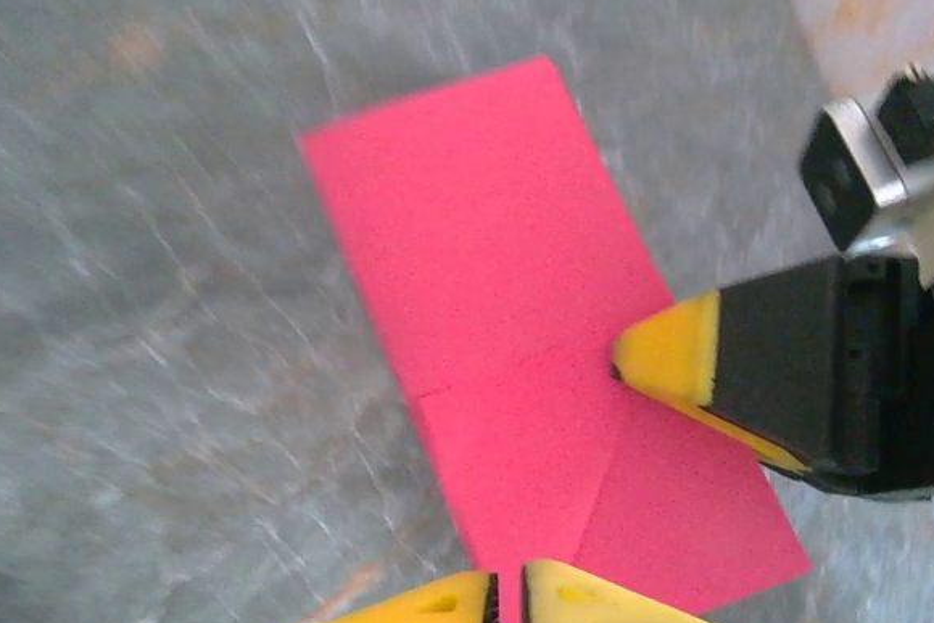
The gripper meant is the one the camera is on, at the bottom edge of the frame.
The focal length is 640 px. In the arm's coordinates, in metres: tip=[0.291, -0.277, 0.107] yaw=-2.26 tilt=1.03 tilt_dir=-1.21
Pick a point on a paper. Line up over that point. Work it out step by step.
Paper: pixel (498, 256)
Spot straight below the gripper: (277, 606)
Error right in the image ≈ 0.053 m
Error up in the image ≈ 0.111 m
Image right, in the arm's axes = (cos(yaw), sin(yaw)) = (cos(-2.26), sin(-2.26)) = (-0.636, -0.772)
Image up, in the arm's axes = (-sin(yaw), cos(yaw)) = (0.772, -0.636)
Move = error right × image right + error up × image up = 0.053 × (-0.636, -0.772) + 0.111 × (0.772, -0.636) = (0.052, -0.112) m
New position = tip + move = (0.291, -0.277) + (0.052, -0.112) = (0.343, -0.389) m
Length of the move = √(0.052² + (-0.112)²) = 0.123 m
Lined up before the move (within 0.02 m)? 0.123 ≥ 0.02, so no
